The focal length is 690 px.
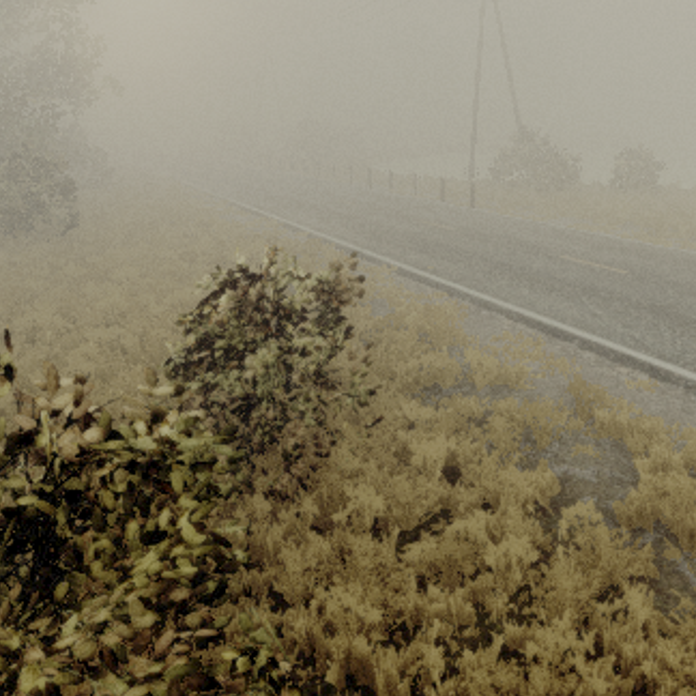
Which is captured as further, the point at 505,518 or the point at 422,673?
the point at 505,518

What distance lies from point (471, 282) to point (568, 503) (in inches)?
349

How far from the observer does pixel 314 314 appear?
1303 centimetres

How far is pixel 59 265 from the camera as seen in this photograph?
740 inches

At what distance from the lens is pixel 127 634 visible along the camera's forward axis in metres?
2.71

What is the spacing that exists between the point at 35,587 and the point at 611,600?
474cm

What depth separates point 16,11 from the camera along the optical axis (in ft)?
95.6

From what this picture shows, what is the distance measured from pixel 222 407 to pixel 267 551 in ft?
6.28

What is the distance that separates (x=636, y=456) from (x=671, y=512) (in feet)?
4.67

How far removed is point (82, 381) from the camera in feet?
12.0

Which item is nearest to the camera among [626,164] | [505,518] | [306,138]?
[505,518]

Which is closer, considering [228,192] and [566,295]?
[566,295]

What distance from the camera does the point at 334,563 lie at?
6416 millimetres

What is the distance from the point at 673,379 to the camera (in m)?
9.90

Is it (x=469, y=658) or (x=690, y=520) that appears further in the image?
(x=690, y=520)

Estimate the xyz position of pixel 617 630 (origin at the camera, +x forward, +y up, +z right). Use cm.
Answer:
(527, -220, 210)

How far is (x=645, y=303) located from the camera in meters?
13.0

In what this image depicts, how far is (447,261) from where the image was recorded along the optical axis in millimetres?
17569

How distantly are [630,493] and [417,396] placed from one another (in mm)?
3887

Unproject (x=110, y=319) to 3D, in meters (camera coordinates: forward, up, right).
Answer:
(14.09, 0.60, -4.77)

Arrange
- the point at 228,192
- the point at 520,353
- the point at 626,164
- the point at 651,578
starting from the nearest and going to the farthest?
the point at 651,578 → the point at 520,353 → the point at 626,164 → the point at 228,192

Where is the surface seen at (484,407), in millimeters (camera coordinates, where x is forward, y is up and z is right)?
(9342, -802, 1877)

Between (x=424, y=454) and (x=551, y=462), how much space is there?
1.58 meters
